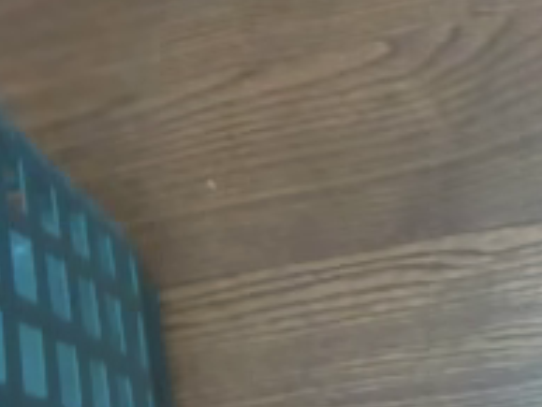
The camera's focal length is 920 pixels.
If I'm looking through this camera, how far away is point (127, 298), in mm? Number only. 438
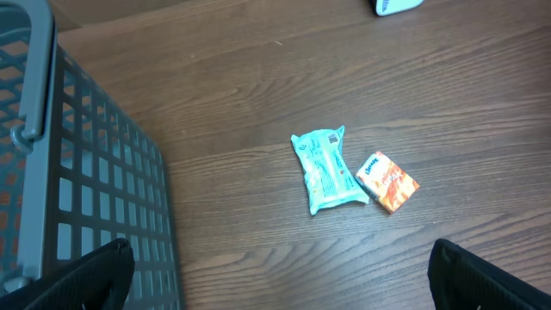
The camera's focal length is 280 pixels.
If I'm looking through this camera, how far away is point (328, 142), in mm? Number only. 414
